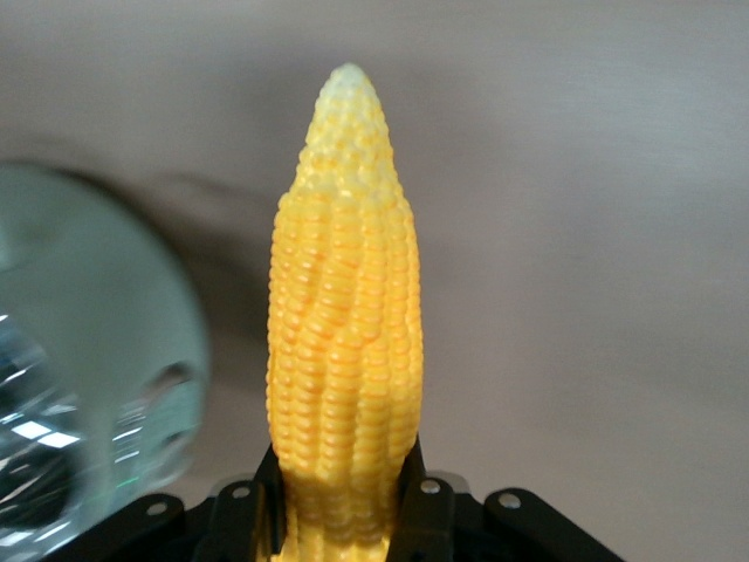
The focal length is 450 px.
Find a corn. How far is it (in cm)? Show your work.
Location: (344, 322)
Endpoints: (269, 313), (419, 313)
Apparent size = 419 - 269 = 150 px
True size ≈ 4.4 cm
Depth = focal length · true size / apparent size = 450 · 4.4 / 150 = 13.2 cm
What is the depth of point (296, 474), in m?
0.133
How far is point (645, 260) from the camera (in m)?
0.270
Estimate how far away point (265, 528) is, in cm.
10.9
